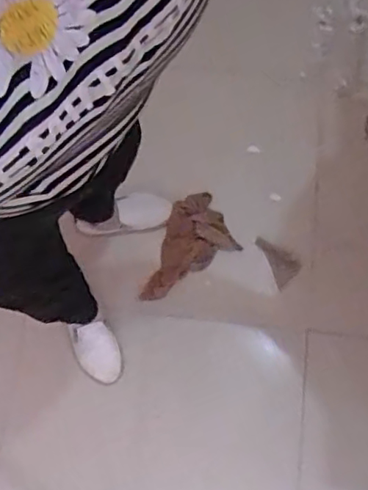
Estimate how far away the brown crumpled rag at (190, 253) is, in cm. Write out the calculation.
Endpoints: (138, 297), (235, 240)
Physical size ≈ 25.4 cm
Size in pixels = √((235 - 138)² + (297 - 240)²) = 113 px
Focal length ≈ 570 px
Depth = focal length · physical size / size in pixels = 570 · 25.4 / 113 = 128.1 cm
